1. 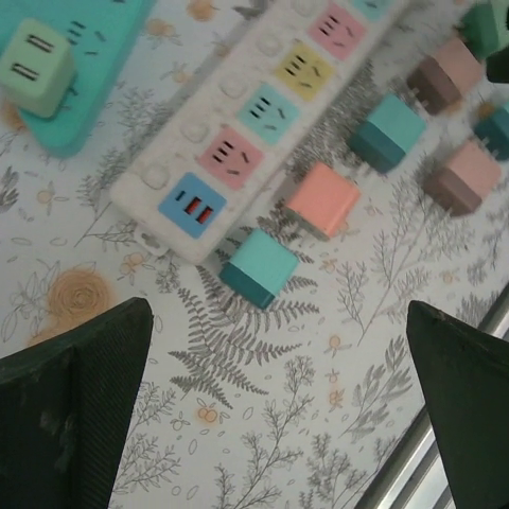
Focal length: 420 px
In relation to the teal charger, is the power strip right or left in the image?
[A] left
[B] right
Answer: [A]
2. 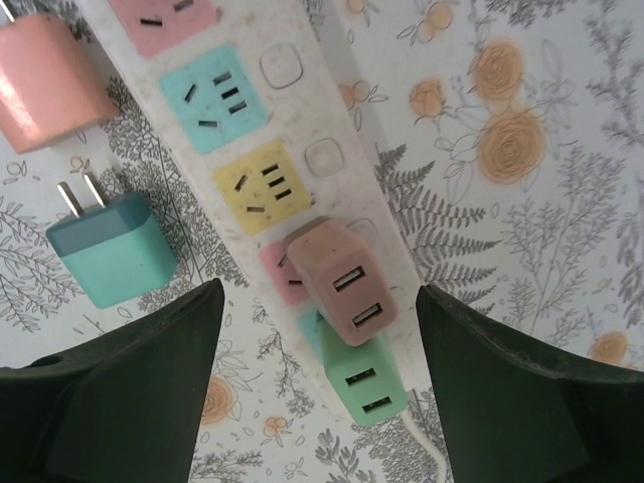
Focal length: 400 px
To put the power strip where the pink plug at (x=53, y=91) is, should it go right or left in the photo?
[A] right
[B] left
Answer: [B]
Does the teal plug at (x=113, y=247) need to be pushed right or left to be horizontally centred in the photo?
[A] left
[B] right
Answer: [B]
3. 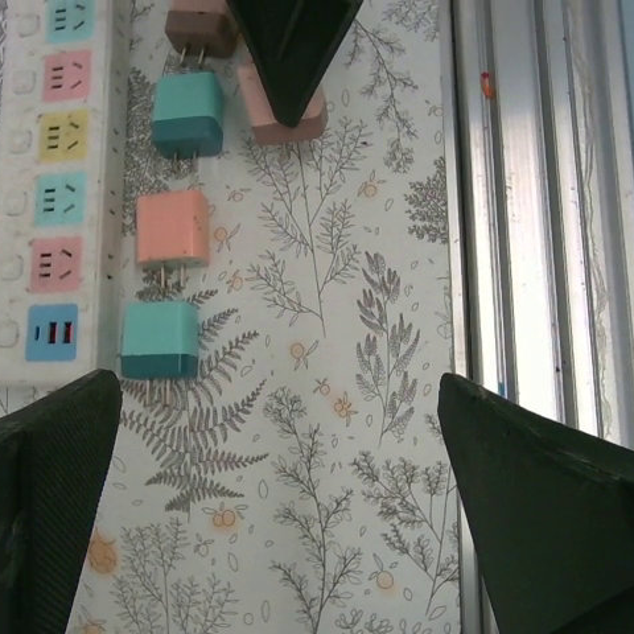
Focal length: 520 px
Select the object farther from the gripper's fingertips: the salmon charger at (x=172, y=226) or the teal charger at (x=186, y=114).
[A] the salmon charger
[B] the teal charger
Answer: [B]
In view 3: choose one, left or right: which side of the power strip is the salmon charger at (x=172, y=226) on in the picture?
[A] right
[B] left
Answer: [A]
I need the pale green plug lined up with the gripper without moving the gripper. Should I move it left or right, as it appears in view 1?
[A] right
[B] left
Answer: [A]
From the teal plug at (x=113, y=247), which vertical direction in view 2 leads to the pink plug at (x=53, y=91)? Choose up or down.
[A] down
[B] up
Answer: [B]
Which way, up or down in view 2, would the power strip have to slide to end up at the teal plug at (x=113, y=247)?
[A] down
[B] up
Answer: [A]
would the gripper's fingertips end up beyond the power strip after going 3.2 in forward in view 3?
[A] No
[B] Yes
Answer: [A]
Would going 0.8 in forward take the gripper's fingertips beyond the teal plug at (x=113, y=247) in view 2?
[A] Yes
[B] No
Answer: [B]
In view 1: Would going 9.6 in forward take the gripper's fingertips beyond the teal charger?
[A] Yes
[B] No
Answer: [A]
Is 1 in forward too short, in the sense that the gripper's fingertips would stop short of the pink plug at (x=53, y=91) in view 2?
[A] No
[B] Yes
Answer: [B]
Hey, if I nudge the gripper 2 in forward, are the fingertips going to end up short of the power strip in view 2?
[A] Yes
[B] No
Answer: [A]
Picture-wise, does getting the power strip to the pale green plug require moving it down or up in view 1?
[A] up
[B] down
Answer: [A]
